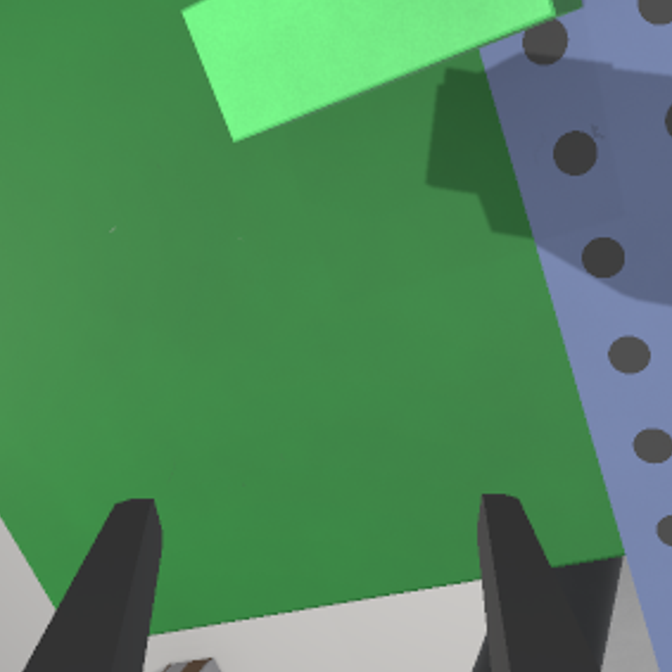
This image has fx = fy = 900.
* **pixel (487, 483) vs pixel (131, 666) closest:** pixel (131, 666)
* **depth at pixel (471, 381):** 24 centimeters
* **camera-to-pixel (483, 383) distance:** 24 centimeters
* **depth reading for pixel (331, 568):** 29 centimeters
